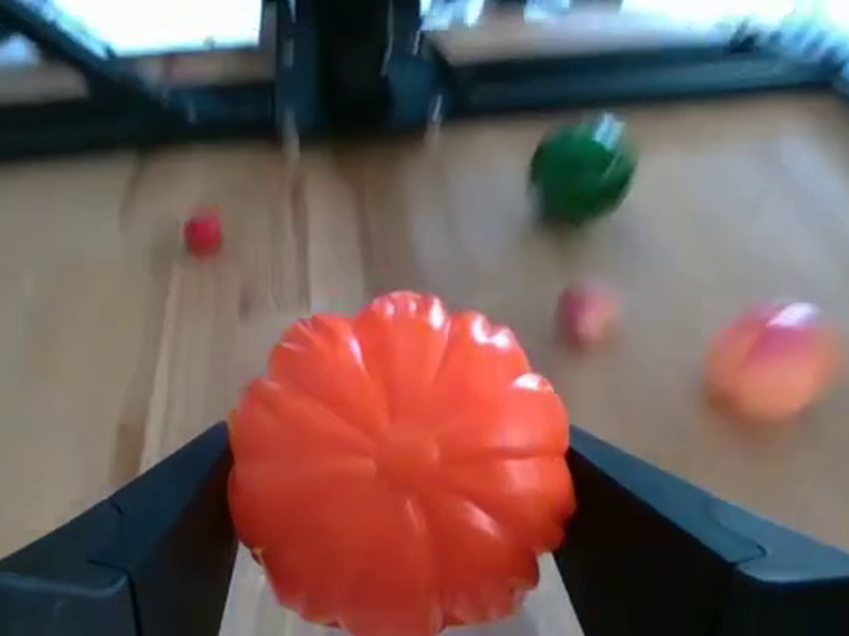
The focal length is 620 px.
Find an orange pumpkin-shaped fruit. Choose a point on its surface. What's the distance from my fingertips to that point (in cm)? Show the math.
Where the fingertips would meet: pixel (398, 449), depth ≈ 10.9 cm
Orange pumpkin-shaped fruit: pixel (405, 494), depth ≈ 8.1 cm
Ahead = object depth − fingertip depth = 8.1 − 10.9 = -2.8 cm
Right of the fingertips ≈ -0.2 cm
Down from the fingertips ≈ 0.1 cm
Straight-line distance = √(ahead² + right² + down²) = √((-2.8)² + (-0.2)² + 0.1²) = 2.8 cm
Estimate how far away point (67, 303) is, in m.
0.381
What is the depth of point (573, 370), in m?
0.330
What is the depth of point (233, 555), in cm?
9.4
